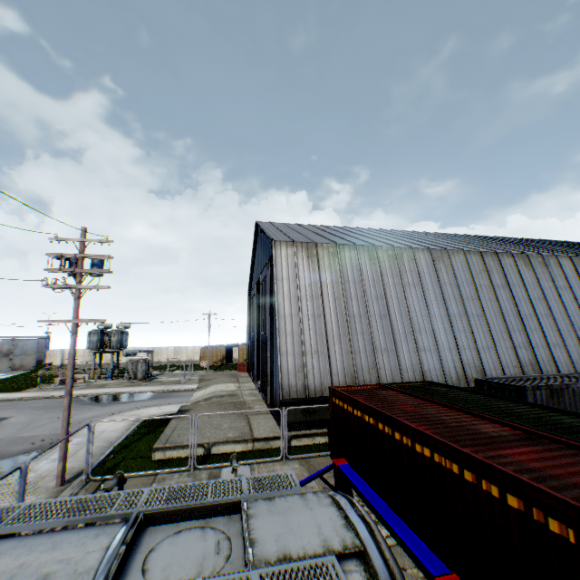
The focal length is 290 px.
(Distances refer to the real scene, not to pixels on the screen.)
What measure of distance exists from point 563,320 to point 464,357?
956 centimetres

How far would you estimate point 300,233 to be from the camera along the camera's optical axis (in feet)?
77.5

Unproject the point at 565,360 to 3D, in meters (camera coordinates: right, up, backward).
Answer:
(18.82, -4.81, -19.84)

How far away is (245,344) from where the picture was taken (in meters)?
52.0

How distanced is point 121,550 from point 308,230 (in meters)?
24.6

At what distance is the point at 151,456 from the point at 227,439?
3425mm

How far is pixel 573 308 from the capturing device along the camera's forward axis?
21812 millimetres

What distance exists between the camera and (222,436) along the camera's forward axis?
14.2 metres

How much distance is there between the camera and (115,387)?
106 feet

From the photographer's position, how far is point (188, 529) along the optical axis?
12.4 ft

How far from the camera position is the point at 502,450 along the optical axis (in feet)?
19.4

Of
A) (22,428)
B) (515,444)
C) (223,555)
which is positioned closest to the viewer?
(223,555)

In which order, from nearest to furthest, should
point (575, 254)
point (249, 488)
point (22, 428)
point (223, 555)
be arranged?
point (223, 555) < point (249, 488) < point (22, 428) < point (575, 254)

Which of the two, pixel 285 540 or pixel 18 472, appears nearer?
pixel 285 540

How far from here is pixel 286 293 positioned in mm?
17562

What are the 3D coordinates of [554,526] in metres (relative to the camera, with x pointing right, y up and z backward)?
(3.74, -3.34, -4.10)

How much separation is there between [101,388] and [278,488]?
1380 inches

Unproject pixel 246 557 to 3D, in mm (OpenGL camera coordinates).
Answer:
(-457, -2842, -3078)

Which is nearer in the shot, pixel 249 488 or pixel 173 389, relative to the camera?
pixel 249 488

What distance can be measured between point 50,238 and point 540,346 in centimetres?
2872

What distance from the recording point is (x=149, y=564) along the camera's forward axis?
3.22 meters

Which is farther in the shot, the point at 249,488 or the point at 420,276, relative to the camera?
the point at 420,276

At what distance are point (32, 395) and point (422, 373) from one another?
3530 cm
